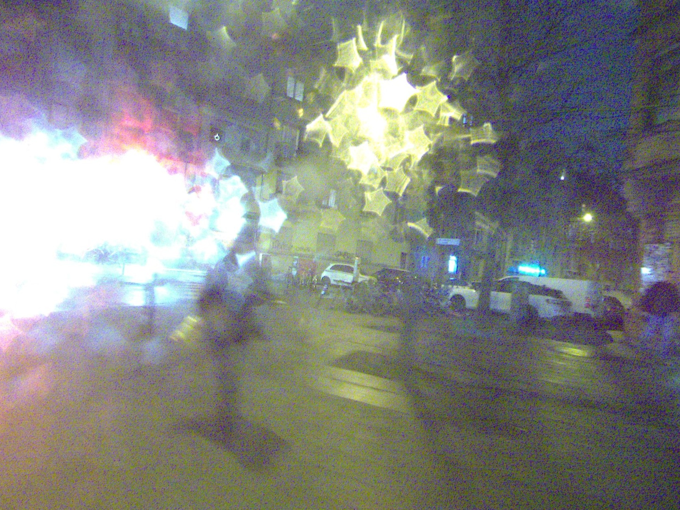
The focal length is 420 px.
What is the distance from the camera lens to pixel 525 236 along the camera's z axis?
167 ft

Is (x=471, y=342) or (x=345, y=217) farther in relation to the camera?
(x=345, y=217)

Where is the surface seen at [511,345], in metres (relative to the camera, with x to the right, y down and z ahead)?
(3.75, 1.90, 9.36)

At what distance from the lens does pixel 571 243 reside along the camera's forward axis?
192 feet

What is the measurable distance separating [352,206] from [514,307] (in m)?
19.0

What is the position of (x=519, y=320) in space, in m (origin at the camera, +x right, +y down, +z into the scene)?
(6.04, 2.14, 14.52)

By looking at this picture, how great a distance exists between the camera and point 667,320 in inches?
357

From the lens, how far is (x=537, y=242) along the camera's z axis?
53131mm

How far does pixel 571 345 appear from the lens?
10450mm

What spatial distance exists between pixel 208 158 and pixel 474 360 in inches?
814

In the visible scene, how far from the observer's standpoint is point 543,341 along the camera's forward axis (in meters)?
10.5

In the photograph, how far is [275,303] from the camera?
3.53 meters

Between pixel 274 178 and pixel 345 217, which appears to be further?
pixel 345 217

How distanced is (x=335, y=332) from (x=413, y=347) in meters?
3.06

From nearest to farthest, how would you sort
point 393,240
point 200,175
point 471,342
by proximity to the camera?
point 471,342
point 200,175
point 393,240

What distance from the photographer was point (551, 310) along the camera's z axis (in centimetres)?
1545

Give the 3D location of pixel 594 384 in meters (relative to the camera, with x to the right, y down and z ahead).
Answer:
(3.73, 1.83, 6.34)

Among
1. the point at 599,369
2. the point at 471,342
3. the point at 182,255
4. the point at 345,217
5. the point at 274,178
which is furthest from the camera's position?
the point at 345,217

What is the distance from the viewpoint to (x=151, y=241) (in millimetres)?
22274

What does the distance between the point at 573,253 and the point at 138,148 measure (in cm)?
5882

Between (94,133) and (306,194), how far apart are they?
43.8 ft

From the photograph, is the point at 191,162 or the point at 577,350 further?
the point at 191,162

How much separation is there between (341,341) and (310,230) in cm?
2230
